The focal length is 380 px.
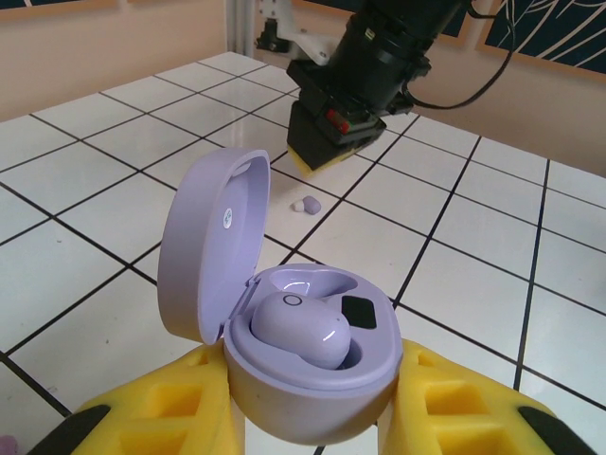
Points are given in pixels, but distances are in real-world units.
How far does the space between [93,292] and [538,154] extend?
0.665 m

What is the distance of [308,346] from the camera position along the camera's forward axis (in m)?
0.073

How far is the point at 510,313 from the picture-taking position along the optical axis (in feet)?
1.042

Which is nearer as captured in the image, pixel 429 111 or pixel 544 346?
pixel 544 346

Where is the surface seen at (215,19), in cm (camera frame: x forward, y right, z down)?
(70.4, -16.3, -39.8)

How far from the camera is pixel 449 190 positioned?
1.486ft

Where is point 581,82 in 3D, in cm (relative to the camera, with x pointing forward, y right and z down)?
(53.8, 40.7, -21.3)

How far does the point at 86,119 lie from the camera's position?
0.476 m

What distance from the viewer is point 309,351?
0.239 ft

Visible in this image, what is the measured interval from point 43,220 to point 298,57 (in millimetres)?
268

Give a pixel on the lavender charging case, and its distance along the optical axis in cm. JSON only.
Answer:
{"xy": [303, 378], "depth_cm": 6.7}

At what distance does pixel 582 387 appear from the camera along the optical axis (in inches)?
10.73

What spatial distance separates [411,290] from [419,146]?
0.903ft

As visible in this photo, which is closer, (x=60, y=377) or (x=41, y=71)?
(x=60, y=377)

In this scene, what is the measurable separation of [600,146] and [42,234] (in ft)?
2.415

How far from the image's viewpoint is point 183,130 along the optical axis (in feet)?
1.593

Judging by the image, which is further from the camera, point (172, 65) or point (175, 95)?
point (172, 65)

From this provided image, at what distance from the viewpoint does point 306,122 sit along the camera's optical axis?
0.301 metres
